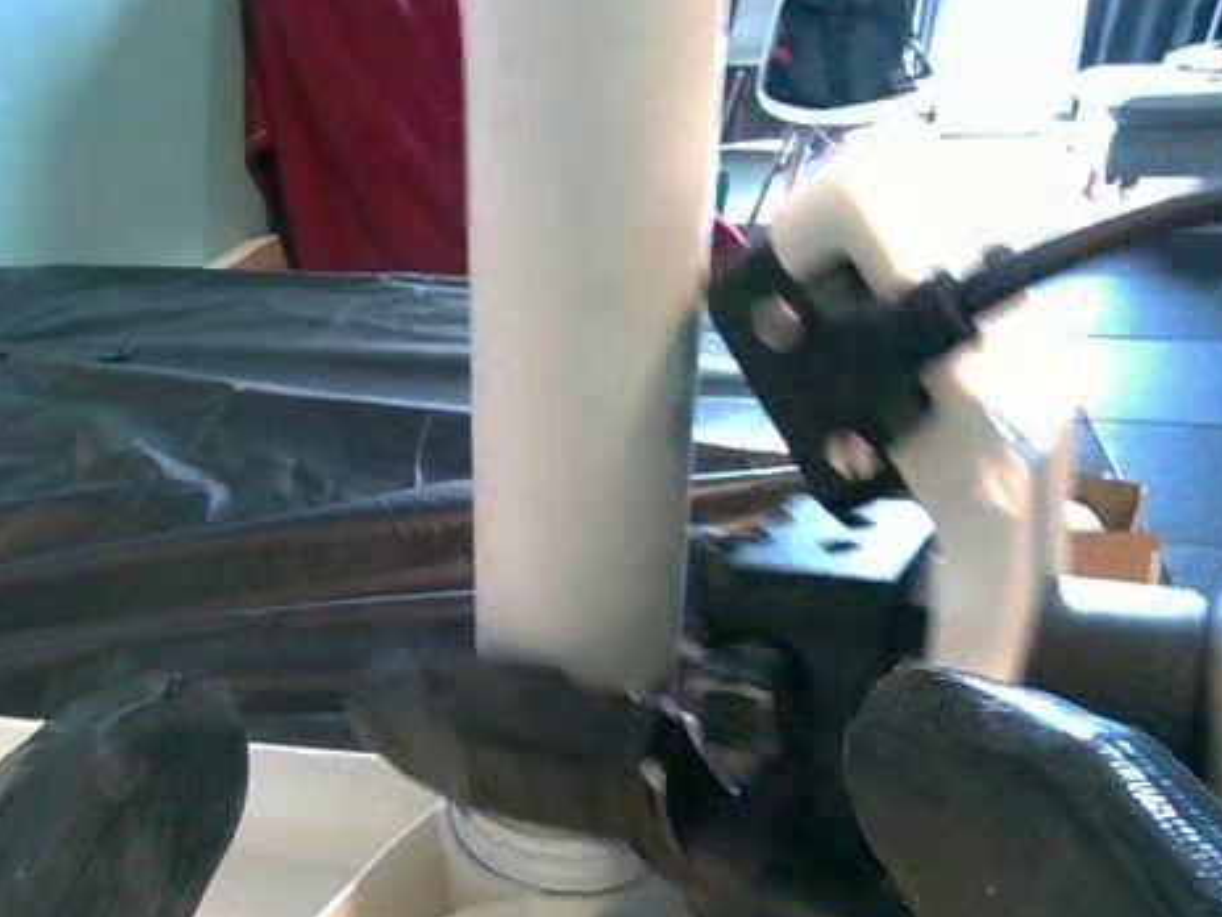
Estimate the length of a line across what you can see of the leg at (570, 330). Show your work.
Physical size ≈ 3.0 cm
Edges: (472, 330), (693, 330)
Size in the image = 693 - 472 = 221 px
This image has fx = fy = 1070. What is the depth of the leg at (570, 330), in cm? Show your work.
Distance from the camera = focal length * physical size / size in the image = 1070 * 3.0 / 221 = 14.5 cm
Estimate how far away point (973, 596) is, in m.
0.136
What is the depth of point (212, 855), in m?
0.094
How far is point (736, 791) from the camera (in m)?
0.155
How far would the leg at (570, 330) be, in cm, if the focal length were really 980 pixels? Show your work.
Distance from the camera = focal length * physical size / size in the image = 980 * 3.0 / 221 = 13.3 cm
